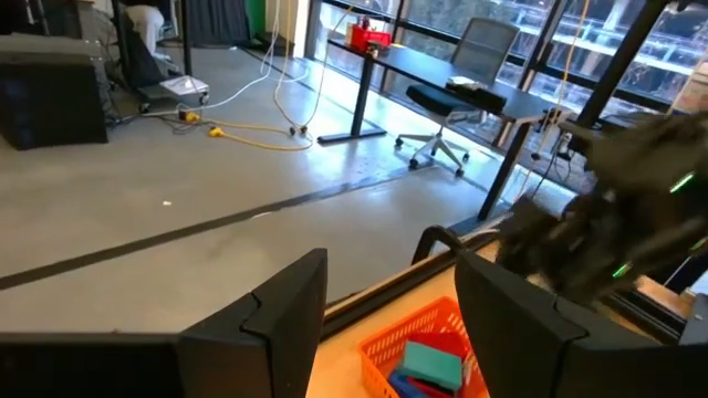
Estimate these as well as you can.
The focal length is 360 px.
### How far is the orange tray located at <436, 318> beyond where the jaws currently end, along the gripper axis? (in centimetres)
The axial distance from the jaws to the orange tray located at <436, 318> is 28.6 centimetres.

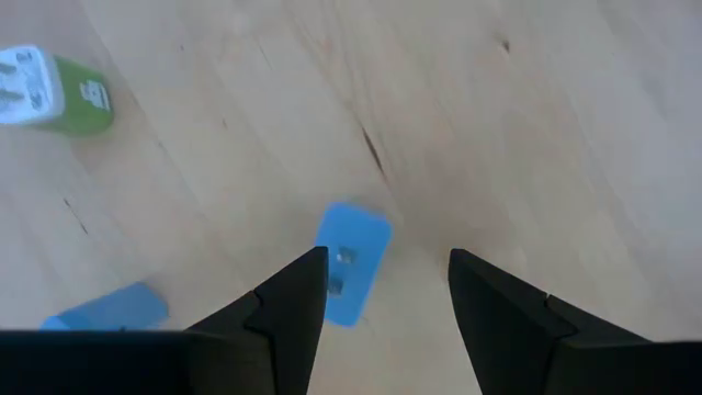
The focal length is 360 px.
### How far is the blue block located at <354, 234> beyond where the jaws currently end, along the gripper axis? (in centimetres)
The axial distance from the jaws to the blue block located at <354, 234> is 3.5 centimetres.

